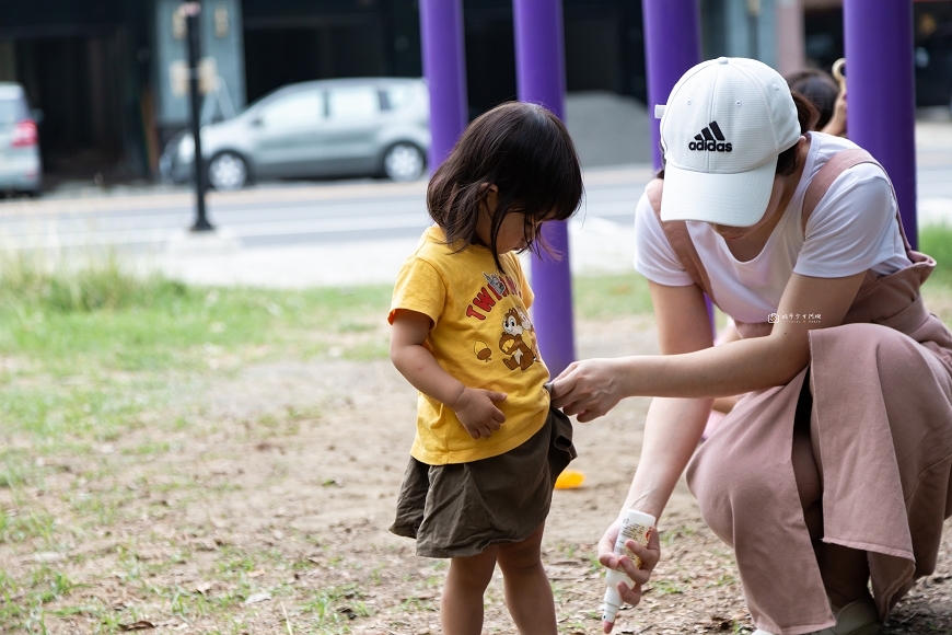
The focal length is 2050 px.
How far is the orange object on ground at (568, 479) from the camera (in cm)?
641.7
